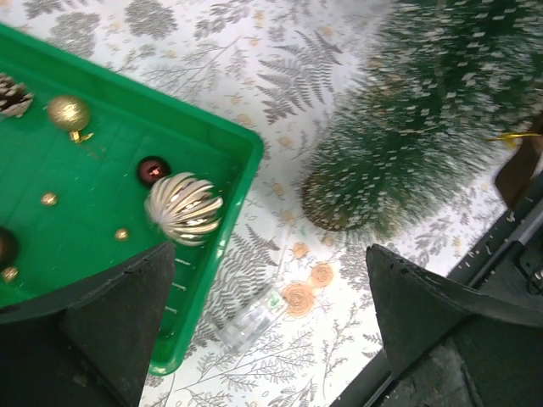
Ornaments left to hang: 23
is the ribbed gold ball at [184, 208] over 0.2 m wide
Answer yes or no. no
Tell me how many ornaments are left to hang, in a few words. 23 ornaments
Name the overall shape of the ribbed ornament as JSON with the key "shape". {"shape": "round"}
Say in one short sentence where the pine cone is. The pine cone is in the green tray, next to a gold ball.
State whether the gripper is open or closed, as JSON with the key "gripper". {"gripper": "open"}
